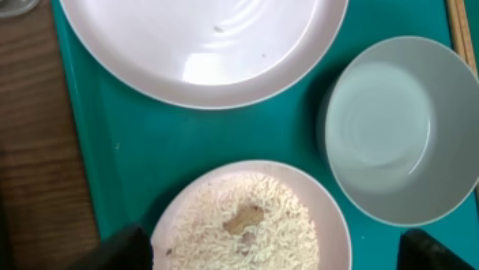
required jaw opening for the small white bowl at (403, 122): 11.5 cm
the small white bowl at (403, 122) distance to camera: 32.7 cm
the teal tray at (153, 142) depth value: 28.1 cm
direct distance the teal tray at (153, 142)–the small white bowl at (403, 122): 17.8 cm
